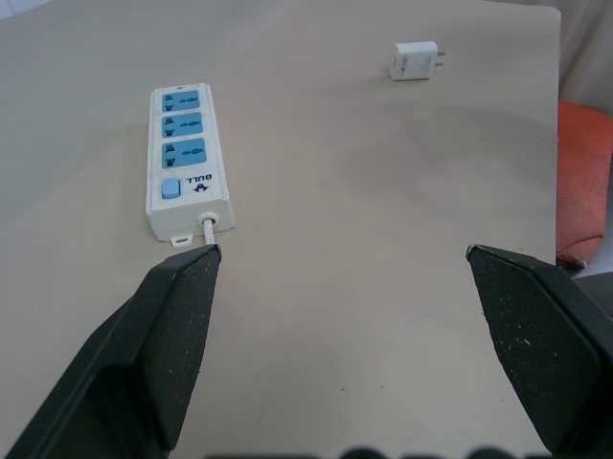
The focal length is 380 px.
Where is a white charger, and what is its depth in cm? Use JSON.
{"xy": [414, 62], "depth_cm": 42.1}
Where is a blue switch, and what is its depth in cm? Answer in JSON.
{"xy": [170, 185], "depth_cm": 25.0}
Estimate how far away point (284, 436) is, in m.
0.189
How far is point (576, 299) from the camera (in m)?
0.067
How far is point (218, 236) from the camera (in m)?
0.283
